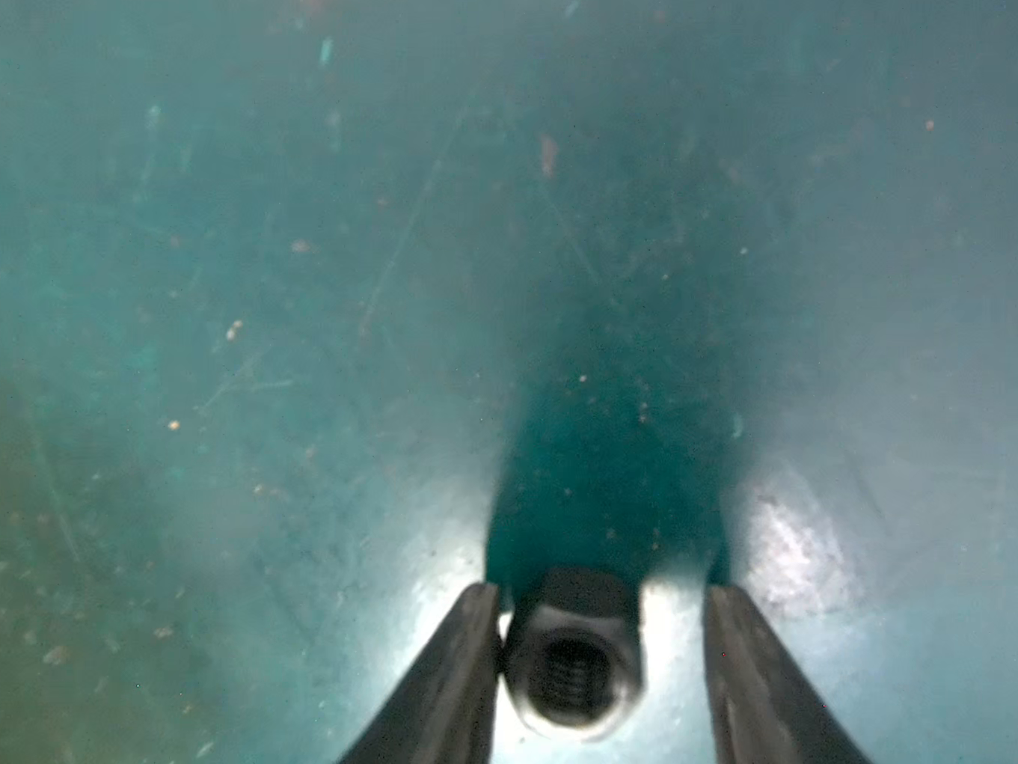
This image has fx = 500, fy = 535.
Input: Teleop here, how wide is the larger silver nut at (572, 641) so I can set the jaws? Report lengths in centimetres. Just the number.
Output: 2.4
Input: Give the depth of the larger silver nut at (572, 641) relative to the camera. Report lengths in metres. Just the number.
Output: 0.087
